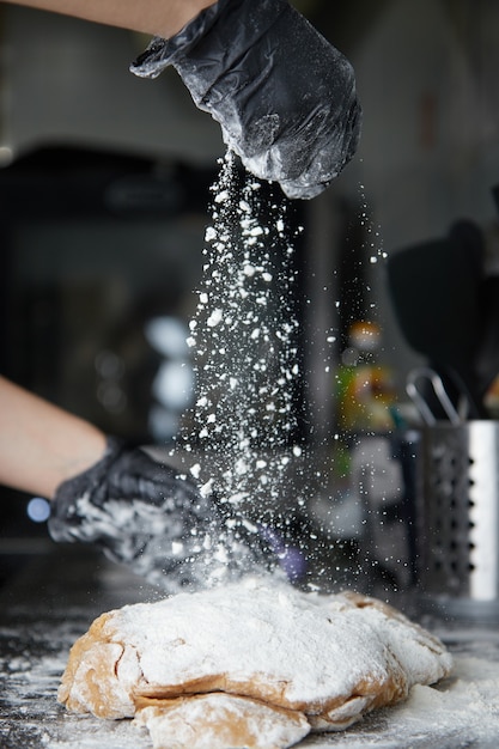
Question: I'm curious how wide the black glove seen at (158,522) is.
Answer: Probably around 8 centimeters.

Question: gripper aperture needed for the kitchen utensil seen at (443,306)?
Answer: Somewhere near 7 centimeters.

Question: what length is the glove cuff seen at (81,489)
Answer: Probably 9 centimeters.

